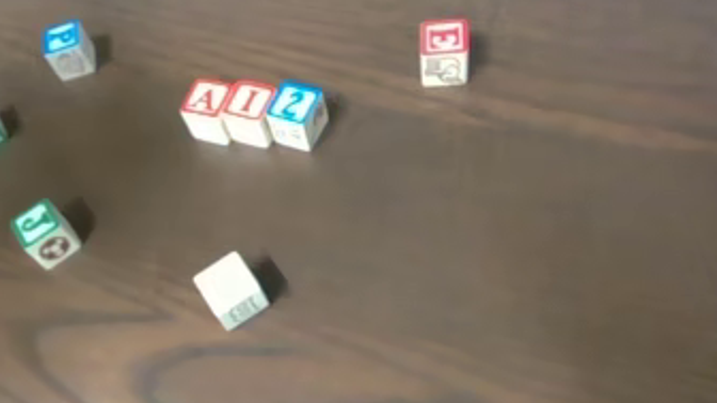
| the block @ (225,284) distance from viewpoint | 409mm |
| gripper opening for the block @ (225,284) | 31mm |
